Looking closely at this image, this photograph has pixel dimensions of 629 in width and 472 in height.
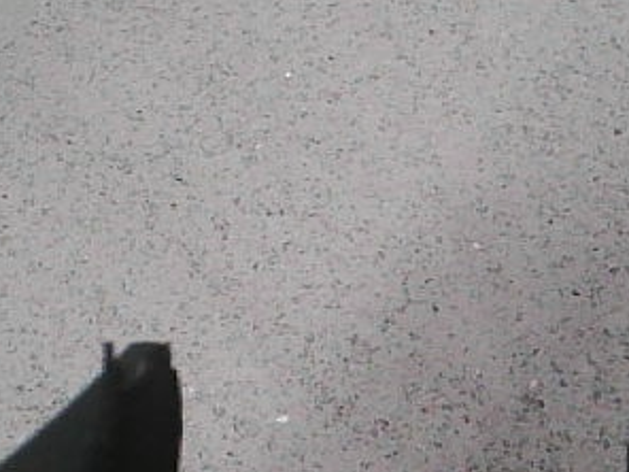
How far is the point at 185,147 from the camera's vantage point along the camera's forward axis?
0.454 metres

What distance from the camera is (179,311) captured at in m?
0.429

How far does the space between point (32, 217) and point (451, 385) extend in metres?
0.197

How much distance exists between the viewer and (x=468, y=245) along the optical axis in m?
0.401

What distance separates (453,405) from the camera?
383 mm

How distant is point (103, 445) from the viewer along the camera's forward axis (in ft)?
0.303

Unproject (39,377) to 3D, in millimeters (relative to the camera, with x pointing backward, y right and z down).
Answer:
(-437, -108, 55)

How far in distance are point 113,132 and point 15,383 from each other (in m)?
0.111

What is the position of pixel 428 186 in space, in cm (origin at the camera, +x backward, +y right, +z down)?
(-41.5, 4.5, -2.0)

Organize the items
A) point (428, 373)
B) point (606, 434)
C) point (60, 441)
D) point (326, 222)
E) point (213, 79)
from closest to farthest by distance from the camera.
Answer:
point (60, 441) → point (606, 434) → point (428, 373) → point (326, 222) → point (213, 79)

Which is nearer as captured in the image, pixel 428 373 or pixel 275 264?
pixel 428 373

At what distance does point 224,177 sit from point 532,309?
142 mm

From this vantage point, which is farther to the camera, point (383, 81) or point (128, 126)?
point (128, 126)

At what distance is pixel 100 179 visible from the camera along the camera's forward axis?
0.462m

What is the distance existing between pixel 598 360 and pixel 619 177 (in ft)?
0.232

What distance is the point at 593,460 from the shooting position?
1.186 feet

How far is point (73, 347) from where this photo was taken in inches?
17.22

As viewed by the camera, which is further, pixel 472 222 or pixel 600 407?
pixel 472 222

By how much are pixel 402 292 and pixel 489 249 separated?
37 millimetres

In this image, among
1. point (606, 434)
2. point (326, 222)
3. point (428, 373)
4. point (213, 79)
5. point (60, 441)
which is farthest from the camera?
point (213, 79)

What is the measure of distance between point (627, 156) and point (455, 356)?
3.97 inches

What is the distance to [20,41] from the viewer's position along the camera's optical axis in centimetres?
50.2

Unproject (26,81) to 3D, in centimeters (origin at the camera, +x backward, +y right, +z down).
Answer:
(-49.2, -13.2, -7.1)
